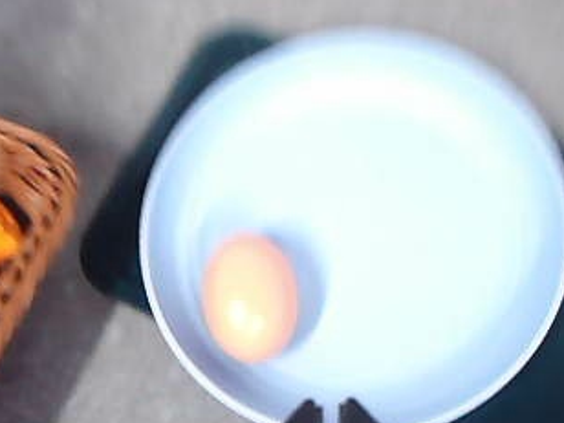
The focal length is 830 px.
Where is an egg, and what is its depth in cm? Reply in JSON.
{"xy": [248, 286], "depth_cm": 36.0}
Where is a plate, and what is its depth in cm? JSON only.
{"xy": [398, 167], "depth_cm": 41.3}
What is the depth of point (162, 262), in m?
0.389
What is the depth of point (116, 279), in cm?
40.9
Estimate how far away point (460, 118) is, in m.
0.411
